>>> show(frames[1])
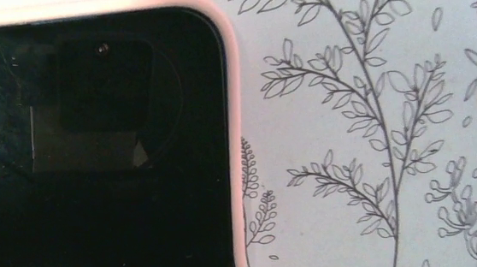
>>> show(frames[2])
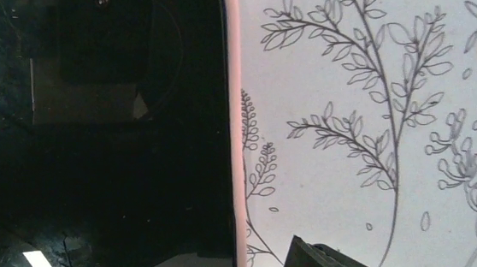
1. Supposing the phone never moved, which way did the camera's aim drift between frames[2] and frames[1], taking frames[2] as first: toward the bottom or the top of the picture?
the top
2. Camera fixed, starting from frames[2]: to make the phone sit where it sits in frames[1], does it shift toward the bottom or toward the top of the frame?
toward the bottom
